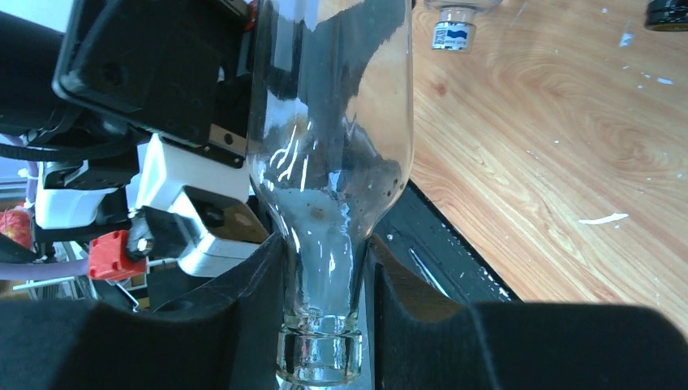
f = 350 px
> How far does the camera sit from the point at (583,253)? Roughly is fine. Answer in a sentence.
Seen from the camera, the point at (583,253) lies at a depth of 292mm.
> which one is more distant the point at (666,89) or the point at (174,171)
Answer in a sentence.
Of the point at (666,89) and the point at (174,171), the more remote from the camera is the point at (666,89).
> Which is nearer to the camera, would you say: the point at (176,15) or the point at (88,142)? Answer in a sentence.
Measured from the camera, the closer of the point at (176,15) and the point at (88,142) is the point at (176,15).
